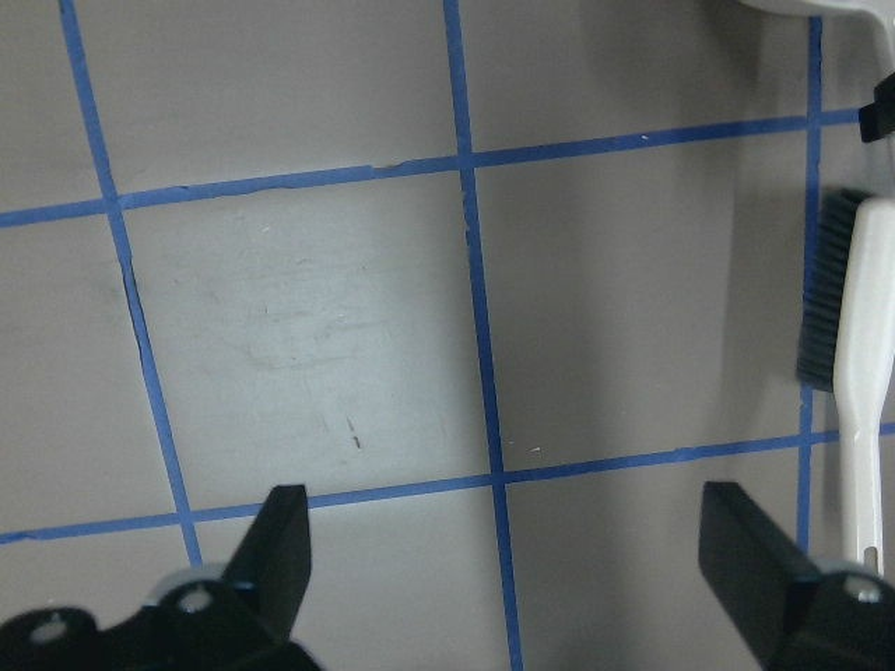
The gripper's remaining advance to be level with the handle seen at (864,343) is 27.6 cm.
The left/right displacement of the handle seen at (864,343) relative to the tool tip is 24.9 cm to the right.
